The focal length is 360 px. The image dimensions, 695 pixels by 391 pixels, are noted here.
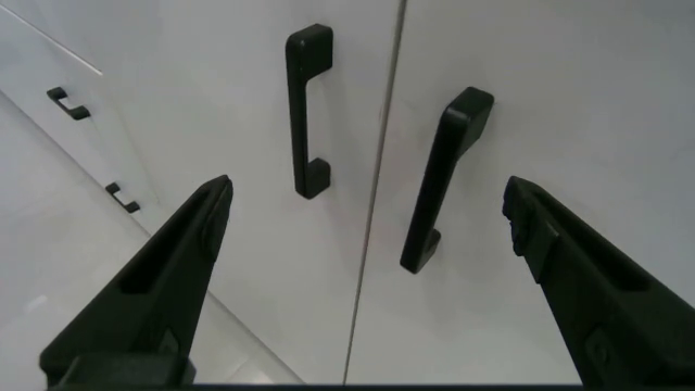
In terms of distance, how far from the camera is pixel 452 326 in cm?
22.1

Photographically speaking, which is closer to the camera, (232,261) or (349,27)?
(349,27)

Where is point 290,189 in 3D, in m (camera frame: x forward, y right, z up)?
(0.249, -0.038, 0.004)

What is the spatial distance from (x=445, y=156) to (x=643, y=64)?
59 mm

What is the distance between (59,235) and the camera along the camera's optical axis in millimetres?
895

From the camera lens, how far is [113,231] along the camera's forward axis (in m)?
0.902

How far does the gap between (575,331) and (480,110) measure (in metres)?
0.073

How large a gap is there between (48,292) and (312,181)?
2.960 ft

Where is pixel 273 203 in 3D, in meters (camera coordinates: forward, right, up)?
(0.279, -0.057, -0.007)

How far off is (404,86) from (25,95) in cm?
109.9

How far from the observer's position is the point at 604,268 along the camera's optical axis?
8.4cm

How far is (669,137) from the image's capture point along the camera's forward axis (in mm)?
101

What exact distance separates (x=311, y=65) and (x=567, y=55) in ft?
0.322

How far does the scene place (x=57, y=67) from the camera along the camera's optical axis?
1.768 ft

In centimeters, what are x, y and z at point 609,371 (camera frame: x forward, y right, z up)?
(7.3, 5.5, -3.7)

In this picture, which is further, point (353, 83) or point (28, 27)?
point (28, 27)

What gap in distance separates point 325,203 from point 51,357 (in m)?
0.176

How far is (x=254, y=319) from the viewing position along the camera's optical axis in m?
0.543

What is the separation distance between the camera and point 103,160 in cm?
68.3

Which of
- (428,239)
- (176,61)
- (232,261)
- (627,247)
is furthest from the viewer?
(232,261)

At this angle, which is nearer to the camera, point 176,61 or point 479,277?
point 479,277

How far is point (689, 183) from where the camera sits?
0.104m

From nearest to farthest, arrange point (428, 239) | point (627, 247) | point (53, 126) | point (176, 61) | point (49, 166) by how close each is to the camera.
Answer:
point (627, 247)
point (428, 239)
point (176, 61)
point (53, 126)
point (49, 166)
